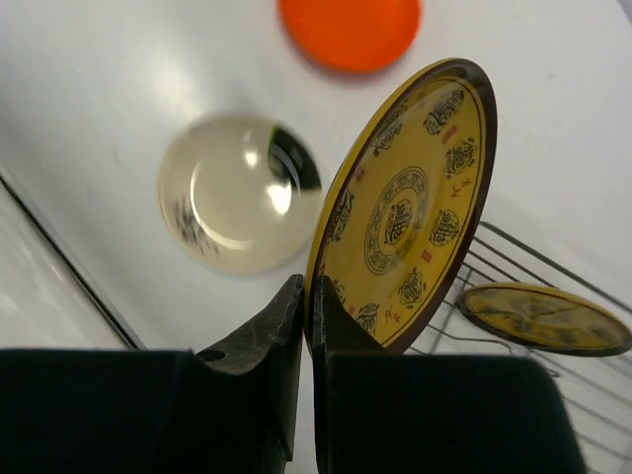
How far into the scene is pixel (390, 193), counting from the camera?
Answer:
0.187 m
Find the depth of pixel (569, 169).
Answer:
0.475 m
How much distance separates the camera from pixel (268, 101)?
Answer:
0.400 m
